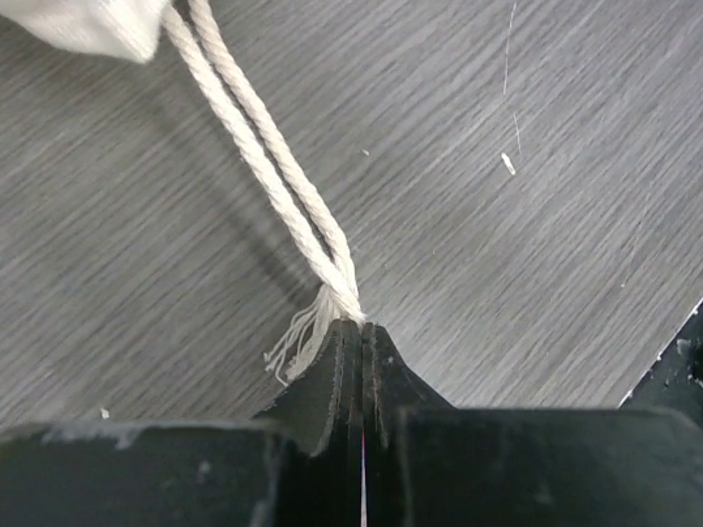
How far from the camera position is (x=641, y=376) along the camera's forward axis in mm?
191

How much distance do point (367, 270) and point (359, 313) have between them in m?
0.017

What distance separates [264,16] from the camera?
176 millimetres

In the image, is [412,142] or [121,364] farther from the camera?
[412,142]

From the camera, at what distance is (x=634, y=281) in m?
0.195

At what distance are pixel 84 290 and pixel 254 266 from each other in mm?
51

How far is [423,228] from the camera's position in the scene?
0.179 metres

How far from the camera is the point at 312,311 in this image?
16.8 centimetres

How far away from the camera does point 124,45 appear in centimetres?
9.9

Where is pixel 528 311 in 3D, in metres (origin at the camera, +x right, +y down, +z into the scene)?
(0.065, 0.017, 0.184)

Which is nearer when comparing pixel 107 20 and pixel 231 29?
pixel 107 20

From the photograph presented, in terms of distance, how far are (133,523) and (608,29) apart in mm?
237

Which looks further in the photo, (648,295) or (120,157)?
(648,295)

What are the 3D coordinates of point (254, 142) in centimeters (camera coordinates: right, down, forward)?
(-3.1, -3.8, 16.5)

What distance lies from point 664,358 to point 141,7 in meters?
0.207

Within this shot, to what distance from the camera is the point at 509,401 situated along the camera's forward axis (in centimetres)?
17.9

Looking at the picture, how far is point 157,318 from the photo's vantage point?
15.9 cm

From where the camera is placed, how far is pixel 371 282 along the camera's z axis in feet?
0.569

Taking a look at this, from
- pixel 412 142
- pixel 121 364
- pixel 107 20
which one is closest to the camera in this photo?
pixel 107 20

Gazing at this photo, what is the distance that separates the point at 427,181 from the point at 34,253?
126 mm

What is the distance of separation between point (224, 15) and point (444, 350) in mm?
135

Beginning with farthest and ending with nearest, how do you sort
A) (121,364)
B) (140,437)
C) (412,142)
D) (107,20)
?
(412,142)
(121,364)
(107,20)
(140,437)

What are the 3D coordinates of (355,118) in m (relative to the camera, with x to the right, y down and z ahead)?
(0.002, -0.050, 0.178)
